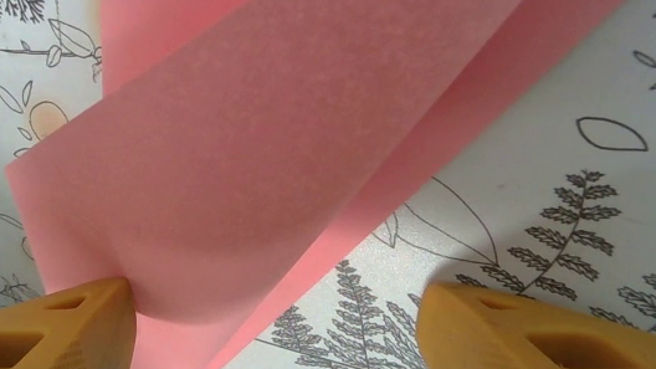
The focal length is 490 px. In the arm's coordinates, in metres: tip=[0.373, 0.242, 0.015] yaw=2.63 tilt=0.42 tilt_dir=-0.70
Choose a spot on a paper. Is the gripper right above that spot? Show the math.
Paper: pixel (215, 143)
Spot straight below the gripper: (296, 282)
Gap right in the image ≈ -0.008 m
Gap up in the image ≈ 0.036 m
Image right, in the arm's axes = (cos(yaw), sin(yaw)) = (cos(2.63), sin(2.63)) = (-0.872, 0.490)
Image up, in the arm's axes = (-sin(yaw), cos(yaw)) = (-0.490, -0.872)
Move = gap right × image right + gap up × image up = -0.008 × (-0.872, 0.490) + 0.036 × (-0.490, -0.872) = (-0.011, -0.035) m
New position = tip + move = (0.373, 0.242) + (-0.011, -0.035) = (0.362, 0.207) m
Length of the move = √((-0.011)² + (-0.035)²) = 0.037 m
Lined up (within 0.02 m)? 0.037 ≥ 0.02, so no
